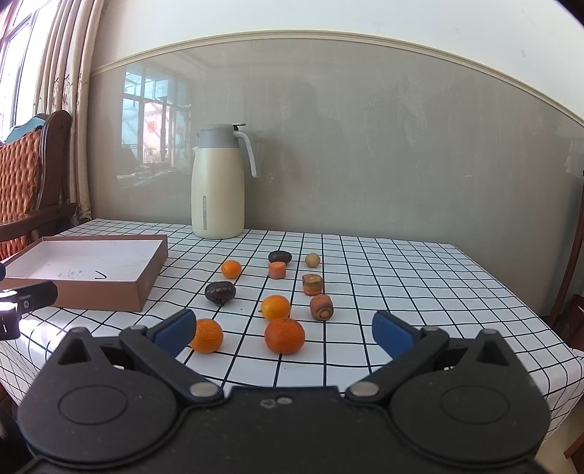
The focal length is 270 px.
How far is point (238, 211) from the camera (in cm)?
64.1
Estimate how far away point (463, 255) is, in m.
0.592
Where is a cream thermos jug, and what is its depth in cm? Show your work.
Pixel: (218, 186)
Edge pixels: (191, 181), (244, 181)
Size in the image = 244 − 191 = 53 px
True size ≈ 12.6 cm
Depth = focal length × true size / size in the image = 270 × 12.6 / 53 = 64.2 cm
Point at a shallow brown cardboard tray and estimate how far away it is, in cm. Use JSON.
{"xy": [110, 295], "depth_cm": 30.9}
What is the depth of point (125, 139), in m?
0.722
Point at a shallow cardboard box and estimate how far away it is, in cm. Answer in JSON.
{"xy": [96, 272], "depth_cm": 41.2}
